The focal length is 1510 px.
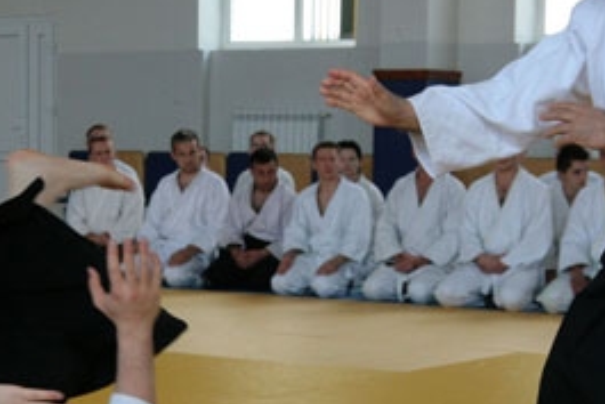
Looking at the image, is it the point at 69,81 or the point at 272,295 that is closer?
the point at 272,295

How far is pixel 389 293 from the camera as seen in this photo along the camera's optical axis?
10642mm

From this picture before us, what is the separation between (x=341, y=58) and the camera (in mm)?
14179

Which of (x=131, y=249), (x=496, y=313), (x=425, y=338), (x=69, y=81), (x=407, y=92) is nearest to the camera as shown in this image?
(x=131, y=249)

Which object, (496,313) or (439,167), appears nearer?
(439,167)

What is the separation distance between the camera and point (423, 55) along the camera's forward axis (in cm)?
1336

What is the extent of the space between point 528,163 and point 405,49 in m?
1.71

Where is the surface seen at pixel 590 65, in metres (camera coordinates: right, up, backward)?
(0.62, 0.29, -3.29)

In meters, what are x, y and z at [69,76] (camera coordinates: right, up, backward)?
(-2.44, 1.31, -15.87)

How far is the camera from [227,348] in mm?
7440

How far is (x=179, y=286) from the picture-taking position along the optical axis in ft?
37.3

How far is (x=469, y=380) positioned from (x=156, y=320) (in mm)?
3218

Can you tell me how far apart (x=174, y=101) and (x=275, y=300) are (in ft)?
16.4

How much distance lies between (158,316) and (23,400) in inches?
36.4

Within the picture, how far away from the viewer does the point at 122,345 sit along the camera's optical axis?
3055 millimetres

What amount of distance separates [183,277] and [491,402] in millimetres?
5861

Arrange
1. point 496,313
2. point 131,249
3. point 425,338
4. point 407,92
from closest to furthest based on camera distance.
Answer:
1. point 131,249
2. point 425,338
3. point 496,313
4. point 407,92

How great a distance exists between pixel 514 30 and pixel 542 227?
368 cm

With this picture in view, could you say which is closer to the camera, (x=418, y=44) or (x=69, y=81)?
(x=418, y=44)

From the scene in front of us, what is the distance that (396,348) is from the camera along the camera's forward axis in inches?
301

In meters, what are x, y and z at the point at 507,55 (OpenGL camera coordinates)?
(1.80, 1.27, -13.34)

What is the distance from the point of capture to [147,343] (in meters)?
3.06

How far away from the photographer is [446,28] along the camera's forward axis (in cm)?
1358
